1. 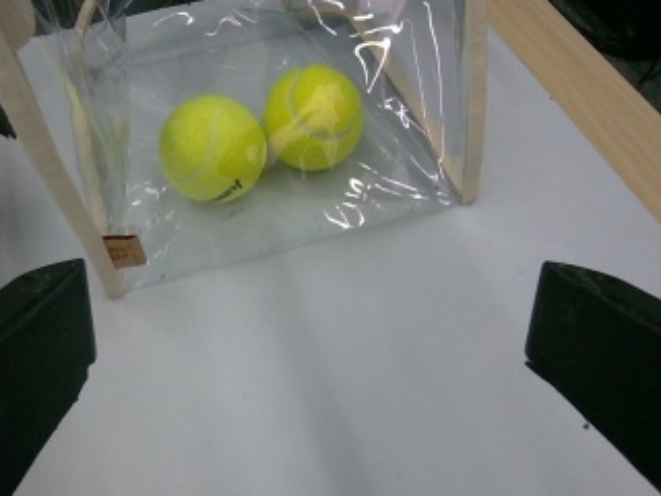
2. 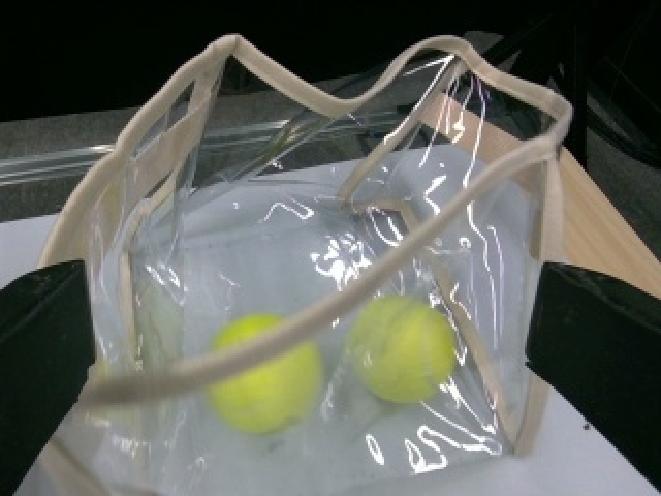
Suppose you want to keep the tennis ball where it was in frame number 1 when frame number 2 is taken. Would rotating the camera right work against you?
no

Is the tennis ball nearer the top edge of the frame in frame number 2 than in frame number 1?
no

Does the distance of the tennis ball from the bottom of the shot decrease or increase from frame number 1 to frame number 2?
decrease

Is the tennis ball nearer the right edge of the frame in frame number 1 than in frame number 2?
no

